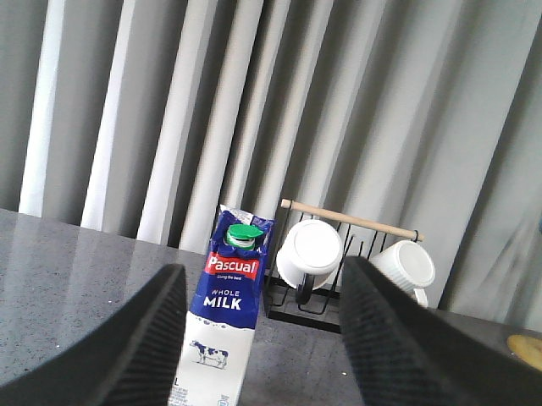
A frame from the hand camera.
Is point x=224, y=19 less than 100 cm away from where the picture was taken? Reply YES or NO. YES
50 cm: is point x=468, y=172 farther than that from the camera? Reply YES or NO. YES
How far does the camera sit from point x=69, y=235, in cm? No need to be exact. About 75 cm.
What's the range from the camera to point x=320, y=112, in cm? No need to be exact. Roughly 81 cm.
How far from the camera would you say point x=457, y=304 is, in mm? I'd say 914 mm.
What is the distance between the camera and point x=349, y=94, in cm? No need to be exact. It's 79 cm away.
